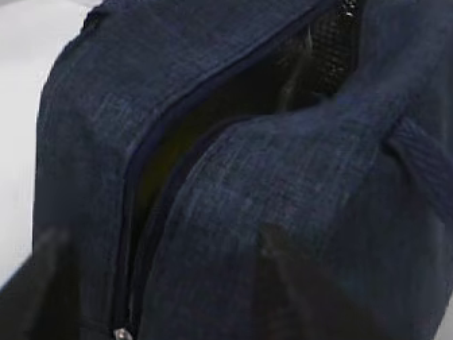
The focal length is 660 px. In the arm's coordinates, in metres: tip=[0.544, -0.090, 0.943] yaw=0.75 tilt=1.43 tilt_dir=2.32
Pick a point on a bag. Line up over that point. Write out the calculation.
Bag: at (298, 185)
Spot straight below the gripper: below the picture
Gap right in the picture ≈ 0.041 m
Gap up in the picture ≈ 0.063 m
Picture right, in the arm's axes = (cos(yaw), sin(yaw)) = (cos(0.75), sin(0.75)) = (0.732, 0.682)
Picture up, in the arm's axes = (-sin(yaw), cos(yaw)) = (-0.682, 0.732)
Move = gap right × picture right + gap up × picture up = 0.041 × (0.732, 0.682) + 0.063 × (-0.682, 0.732) = (-0.013, 0.074) m
Target = tip + move = (0.544, -0.090) + (-0.013, 0.074) = (0.531, -0.016) m
Distance to move = √((-0.013)² + 0.074²) = 0.075 m
Lined up already (within 0.02 m)? 0.075 ≥ 0.02, so no
